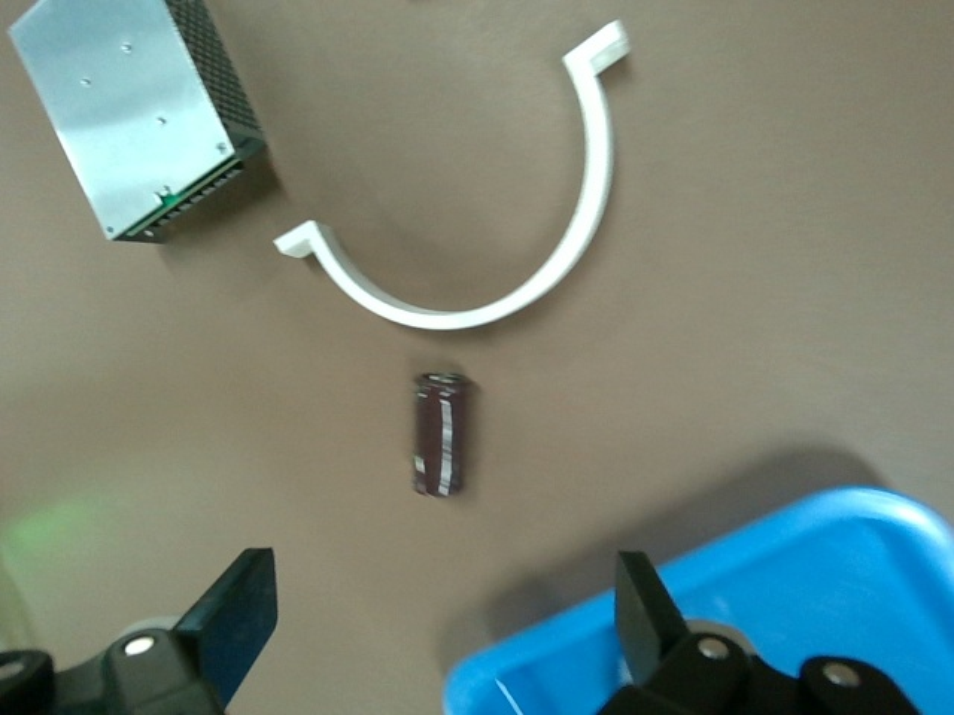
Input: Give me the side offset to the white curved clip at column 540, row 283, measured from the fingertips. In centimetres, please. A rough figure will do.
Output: right: 4 centimetres
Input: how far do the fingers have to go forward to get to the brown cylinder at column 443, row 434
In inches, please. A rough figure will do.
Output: 5 inches
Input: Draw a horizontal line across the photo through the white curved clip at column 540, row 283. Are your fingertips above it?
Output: no
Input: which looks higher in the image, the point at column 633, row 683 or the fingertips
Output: the fingertips
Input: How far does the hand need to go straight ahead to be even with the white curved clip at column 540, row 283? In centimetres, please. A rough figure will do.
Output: 12 centimetres
